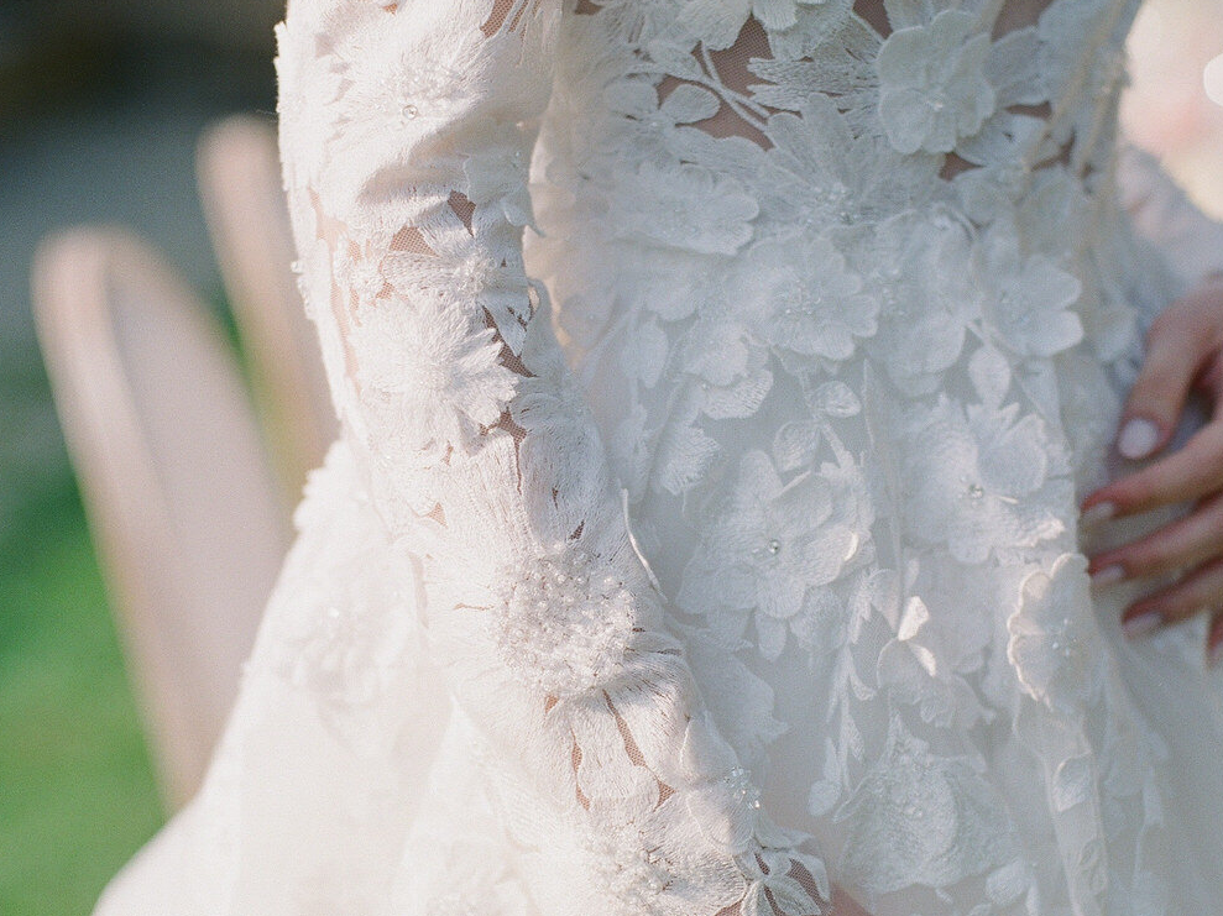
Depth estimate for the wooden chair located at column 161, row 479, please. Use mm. ~1616 millimeters.
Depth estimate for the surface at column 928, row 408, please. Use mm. ~989 millimeters.
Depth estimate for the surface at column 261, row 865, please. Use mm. ~1051 millimeters.
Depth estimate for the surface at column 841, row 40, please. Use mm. ~973 millimeters.
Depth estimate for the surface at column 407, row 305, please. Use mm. ~908 millimeters.
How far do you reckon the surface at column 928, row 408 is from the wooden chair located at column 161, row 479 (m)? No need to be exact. ~0.77 meters.
